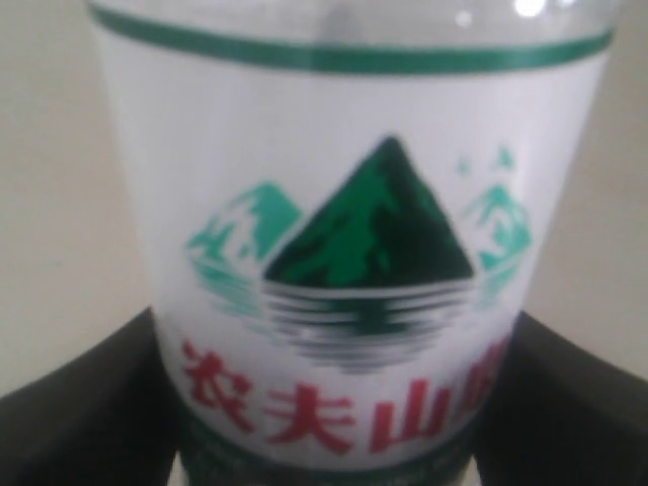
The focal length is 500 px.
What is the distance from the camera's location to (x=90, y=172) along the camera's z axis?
1.166ft

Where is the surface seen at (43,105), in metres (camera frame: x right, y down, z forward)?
(-0.204, -0.084, 0.368)

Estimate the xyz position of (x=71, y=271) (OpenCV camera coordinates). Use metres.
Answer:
(-0.171, 0.035, 0.342)

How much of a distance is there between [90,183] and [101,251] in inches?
1.96

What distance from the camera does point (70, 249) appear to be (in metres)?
0.345

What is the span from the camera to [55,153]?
360 mm

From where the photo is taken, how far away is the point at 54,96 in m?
0.369

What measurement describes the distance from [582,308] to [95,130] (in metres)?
0.358

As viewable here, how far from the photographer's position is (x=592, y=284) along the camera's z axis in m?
0.335

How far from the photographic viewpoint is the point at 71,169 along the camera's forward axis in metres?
0.357

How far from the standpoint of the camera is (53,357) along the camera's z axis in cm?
33.4

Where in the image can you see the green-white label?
(354,232)

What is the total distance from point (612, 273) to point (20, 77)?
44.1 centimetres

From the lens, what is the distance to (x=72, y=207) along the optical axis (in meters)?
0.351
